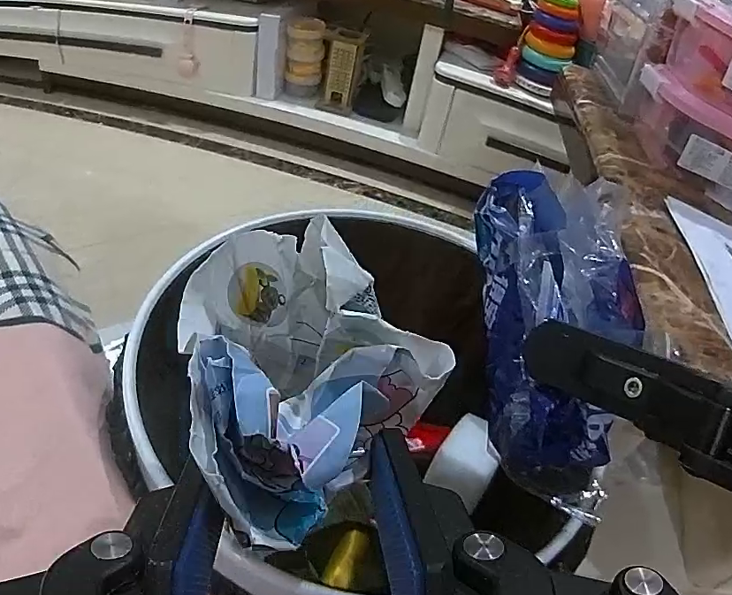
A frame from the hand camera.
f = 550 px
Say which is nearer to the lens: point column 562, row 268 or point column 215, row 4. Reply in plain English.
Point column 562, row 268 is nearer.

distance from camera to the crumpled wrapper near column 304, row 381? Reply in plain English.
Maybe 11.2 centimetres.

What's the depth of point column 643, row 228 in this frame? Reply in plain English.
Roughly 45.7 centimetres.

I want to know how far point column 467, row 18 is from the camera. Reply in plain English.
About 102.4 centimetres.

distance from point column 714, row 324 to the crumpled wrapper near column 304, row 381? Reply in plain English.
Looks like 40.1 centimetres.

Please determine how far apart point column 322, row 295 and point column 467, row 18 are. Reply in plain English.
About 109.8 centimetres, straight-line.

